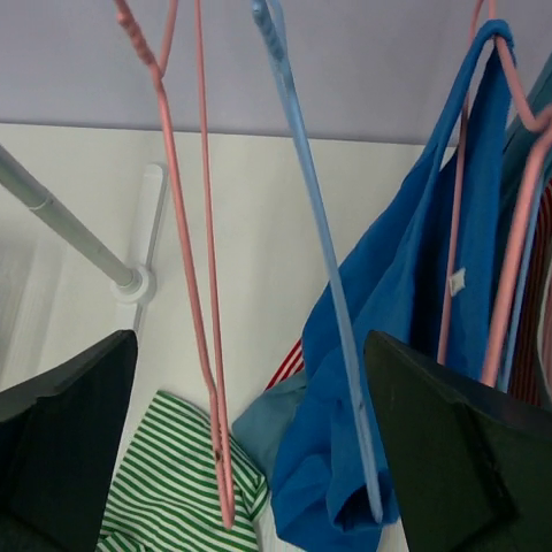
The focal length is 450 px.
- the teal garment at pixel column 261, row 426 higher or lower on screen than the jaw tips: lower
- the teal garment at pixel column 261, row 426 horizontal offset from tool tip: 1.1 cm to the right
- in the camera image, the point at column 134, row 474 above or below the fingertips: below
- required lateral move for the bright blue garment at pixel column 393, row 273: right
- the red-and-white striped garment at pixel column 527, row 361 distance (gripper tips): 25.8 cm
